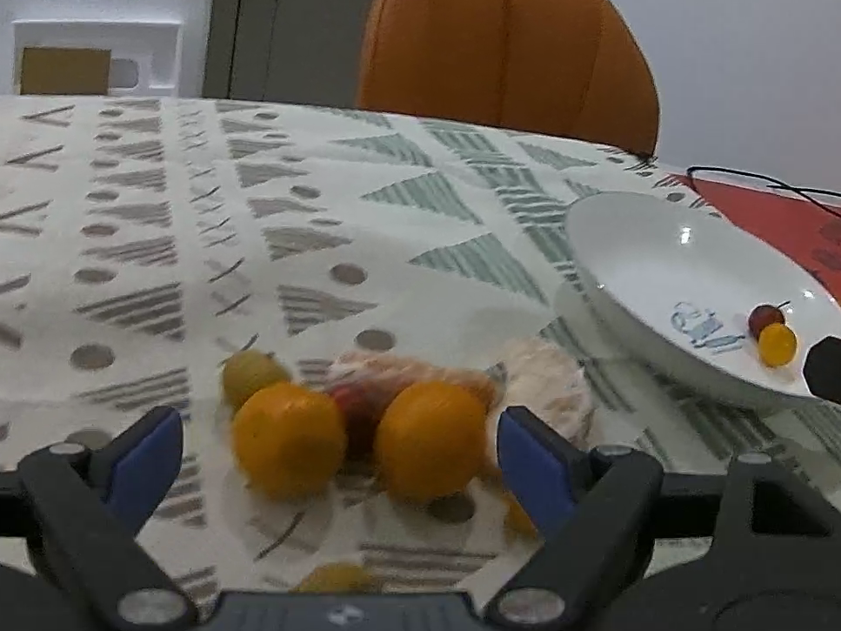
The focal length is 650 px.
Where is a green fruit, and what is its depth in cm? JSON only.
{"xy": [250, 372], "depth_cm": 23.8}
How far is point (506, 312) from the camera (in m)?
0.329
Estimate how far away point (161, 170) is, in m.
0.410
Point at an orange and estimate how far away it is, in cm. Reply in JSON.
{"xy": [288, 430], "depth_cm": 20.4}
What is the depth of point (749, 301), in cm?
37.6
